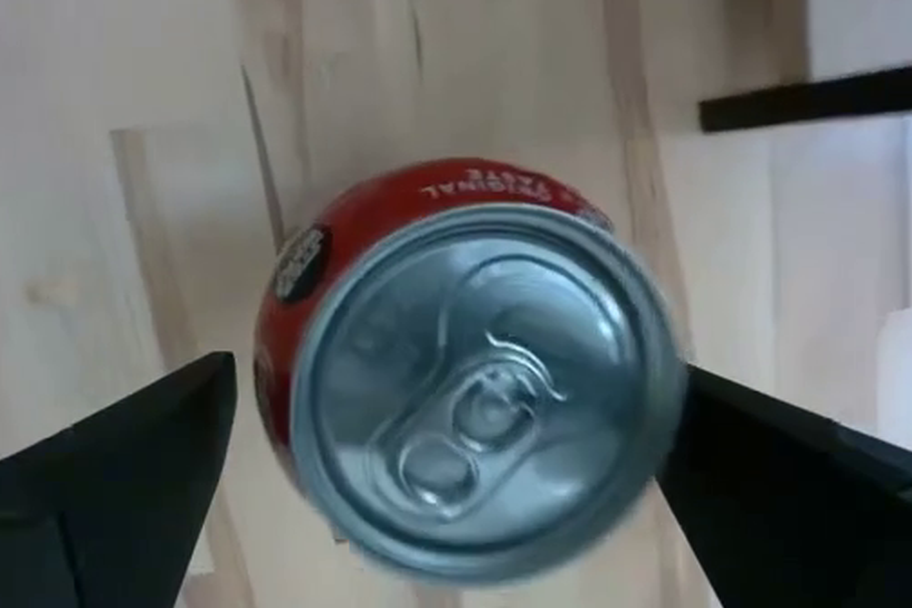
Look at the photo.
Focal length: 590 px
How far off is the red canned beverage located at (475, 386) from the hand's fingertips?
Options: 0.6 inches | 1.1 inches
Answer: 1.1 inches
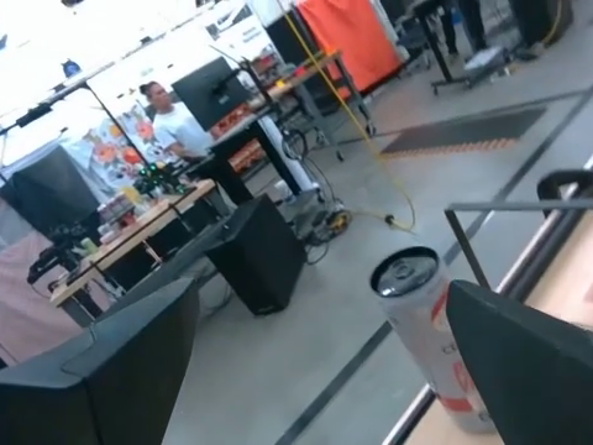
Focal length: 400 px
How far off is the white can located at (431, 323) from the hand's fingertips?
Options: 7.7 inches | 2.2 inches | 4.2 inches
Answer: 7.7 inches
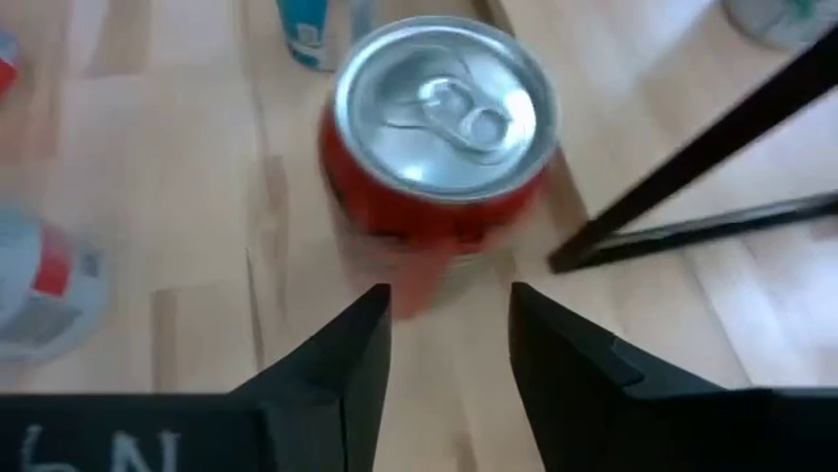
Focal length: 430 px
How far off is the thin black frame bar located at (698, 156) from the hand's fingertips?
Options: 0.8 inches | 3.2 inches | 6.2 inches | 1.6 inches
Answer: 3.2 inches
